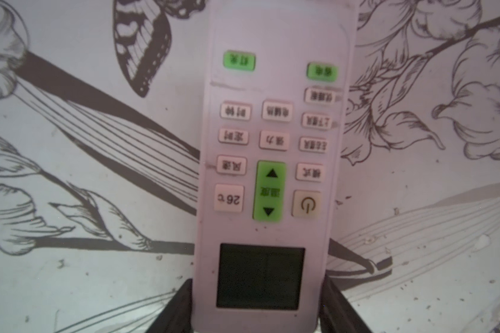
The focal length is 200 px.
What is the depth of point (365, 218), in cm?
10.2
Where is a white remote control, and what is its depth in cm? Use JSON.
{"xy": [279, 56], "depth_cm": 7.2}
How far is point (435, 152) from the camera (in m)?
0.101
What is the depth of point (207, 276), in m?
0.079
